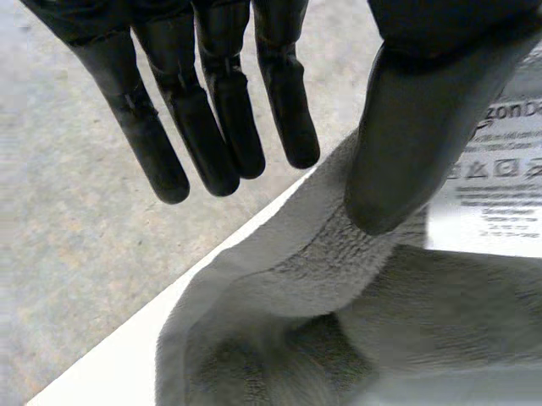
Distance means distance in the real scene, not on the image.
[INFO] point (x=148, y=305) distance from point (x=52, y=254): 0.186 m.
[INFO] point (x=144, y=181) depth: 0.618 m.
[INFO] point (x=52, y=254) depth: 0.557 m.
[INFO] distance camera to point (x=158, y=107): 0.626 m.
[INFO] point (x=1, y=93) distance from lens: 0.521 m.
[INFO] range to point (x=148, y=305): 0.614 m.
